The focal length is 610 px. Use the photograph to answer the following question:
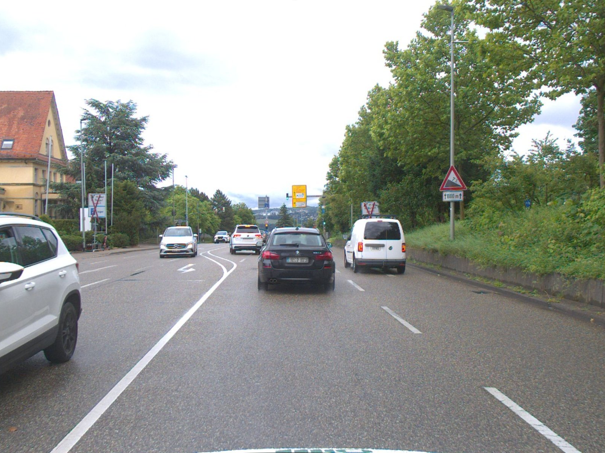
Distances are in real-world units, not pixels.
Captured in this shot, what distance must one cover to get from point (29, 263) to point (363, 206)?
1548 inches

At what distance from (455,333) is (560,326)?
78.5 inches

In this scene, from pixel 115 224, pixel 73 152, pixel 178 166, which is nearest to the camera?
pixel 115 224

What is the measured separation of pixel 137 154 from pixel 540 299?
185 ft

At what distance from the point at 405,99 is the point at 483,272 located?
1100 centimetres

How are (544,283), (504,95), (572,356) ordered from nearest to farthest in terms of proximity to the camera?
(572,356), (544,283), (504,95)

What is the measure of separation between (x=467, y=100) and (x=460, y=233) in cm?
830

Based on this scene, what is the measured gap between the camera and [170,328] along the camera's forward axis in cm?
910

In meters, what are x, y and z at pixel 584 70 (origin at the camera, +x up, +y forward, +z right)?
(3.85, 15.93, 7.30)

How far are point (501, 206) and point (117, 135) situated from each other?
170ft

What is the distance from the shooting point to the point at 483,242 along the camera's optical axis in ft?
59.3

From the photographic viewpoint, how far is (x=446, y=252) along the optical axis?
21.7 m

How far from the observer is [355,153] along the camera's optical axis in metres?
44.9

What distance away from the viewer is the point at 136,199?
56686mm

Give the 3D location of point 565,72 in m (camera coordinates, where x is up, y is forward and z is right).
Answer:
(3.84, 16.02, 6.84)

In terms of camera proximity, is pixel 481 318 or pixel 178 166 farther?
pixel 178 166

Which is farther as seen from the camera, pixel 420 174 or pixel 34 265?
pixel 420 174

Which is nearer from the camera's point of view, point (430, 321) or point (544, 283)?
point (430, 321)

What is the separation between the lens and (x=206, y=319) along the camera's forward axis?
10.1 meters

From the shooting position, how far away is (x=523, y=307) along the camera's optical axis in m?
12.1

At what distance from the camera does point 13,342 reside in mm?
5241

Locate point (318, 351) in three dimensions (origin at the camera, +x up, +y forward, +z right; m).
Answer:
(-1.46, 7.49, 0.20)

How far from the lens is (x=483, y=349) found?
7.71 m
